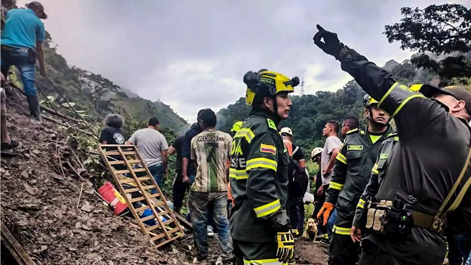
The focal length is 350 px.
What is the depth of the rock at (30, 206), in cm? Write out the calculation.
Edge pixels: (19, 206), (39, 207)
True size ≈ 22.8 cm
Size in pixels = √((39 - 19)² + (207 - 206)²) = 20 px
Distance from the camera = focal length · true size / size in pixels = 350 · 22.8 / 20 = 399.0 cm
